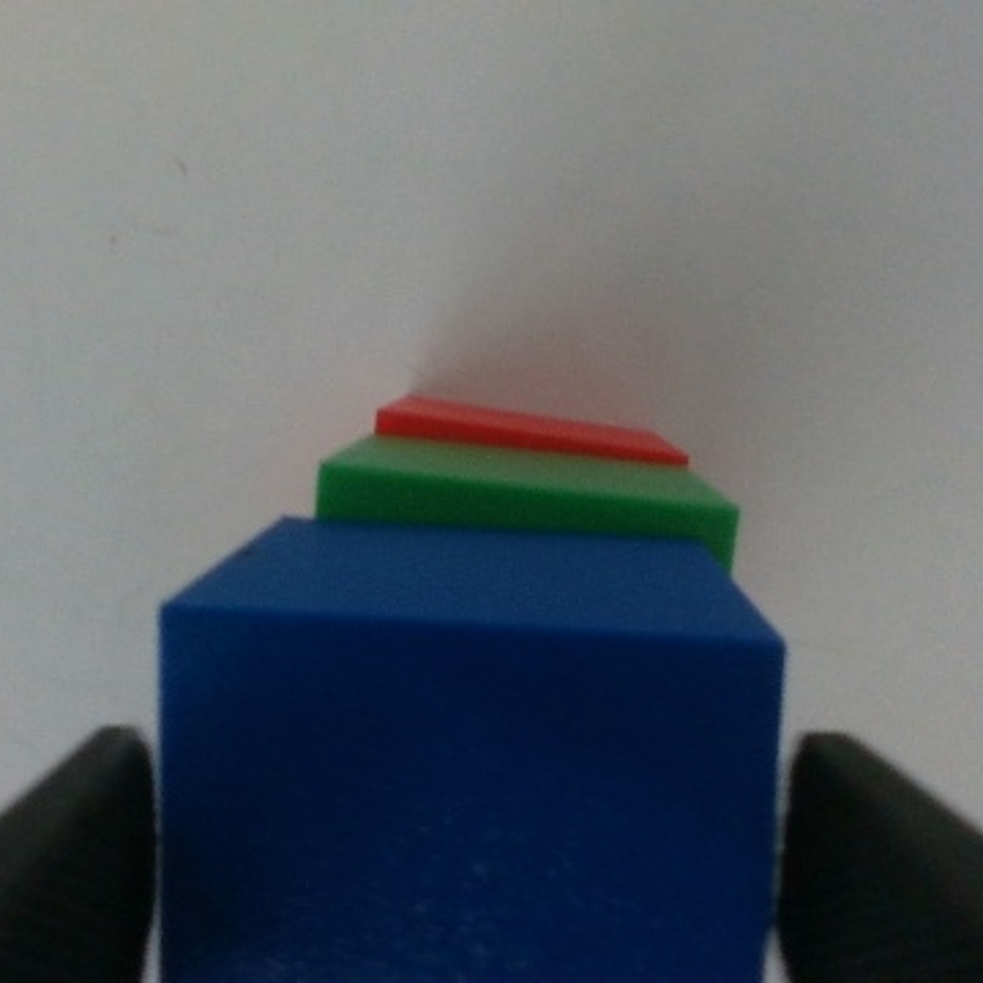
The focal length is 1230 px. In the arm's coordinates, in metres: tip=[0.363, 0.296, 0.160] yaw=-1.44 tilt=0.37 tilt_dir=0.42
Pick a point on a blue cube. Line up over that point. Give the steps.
Blue cube: at (468, 746)
Going straight down, the gripper lands at: (456, 830)
Gap right in the image ≈ 0.002 m
Gap up in the image ≈ 0.011 m
Image right, in the arm's axes = (cos(yaw), sin(yaw)) = (cos(-1.44), sin(-1.44)) = (0.130, -0.991)
Image up, in the arm's axes = (-sin(yaw), cos(yaw)) = (0.991, 0.130)
Move = gap right × image right + gap up × image up = 0.002 × (0.130, -0.991) + 0.011 × (0.991, 0.130) = (0.011, -0.001) m
New position = tip + move = (0.363, 0.296) + (0.011, -0.001) = (0.374, 0.295) m
Length of the move = √(0.011² + (-0.001)²) = 0.011 m
Lined up to begin with (within 0.02 m)? 0.011 < 0.02, so yes
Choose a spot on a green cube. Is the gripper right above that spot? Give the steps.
Green cube: at (394, 479)
Going straight down, the gripper lands at: (456, 830)
Gap right in the image ≈ -0.011 m
Gap up in the image ≈ 0.035 m
Image right, in the arm's axes = (cos(yaw), sin(yaw)) = (cos(-1.44), sin(-1.44)) = (0.130, -0.991)
Image up, in the arm's axes = (-sin(yaw), cos(yaw)) = (0.991, 0.130)
Move = gap right × image right + gap up × image up = -0.011 × (0.130, -0.991) + 0.035 × (0.991, 0.130) = (0.033, 0.015) m
New position = tip + move = (0.363, 0.296) + (0.033, 0.015) = (0.396, 0.311) m
Length of the move = √(0.033² + 0.015²) = 0.036 m
Lined up (within 0.02 m)? 0.036 ≥ 0.02, so no
